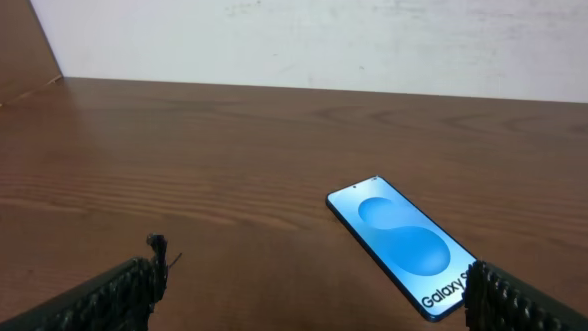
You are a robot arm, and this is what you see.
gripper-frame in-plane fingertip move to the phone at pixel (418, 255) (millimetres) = 91 to the right / 123 down
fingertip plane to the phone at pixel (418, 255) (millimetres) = 145
